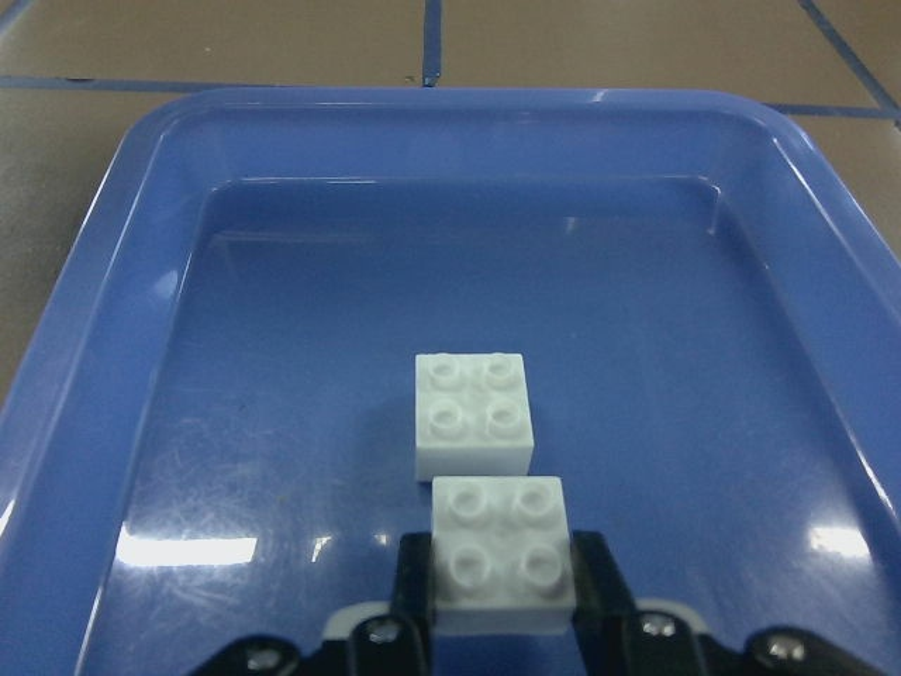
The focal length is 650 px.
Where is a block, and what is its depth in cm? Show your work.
Pixel: (473, 418)
Edge pixels: (416, 417), (530, 417)
Span in pixels = 530 - 416 = 114 px
True span ~ 3.2 cm
Distance from the camera = focal length * true span / span in pixels = 650 * 3.2 / 114 = 18.2 cm
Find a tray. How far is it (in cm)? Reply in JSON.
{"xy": [207, 486], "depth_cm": 18.5}
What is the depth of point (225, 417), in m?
0.200
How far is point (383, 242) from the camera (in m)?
0.256
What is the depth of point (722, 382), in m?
0.216
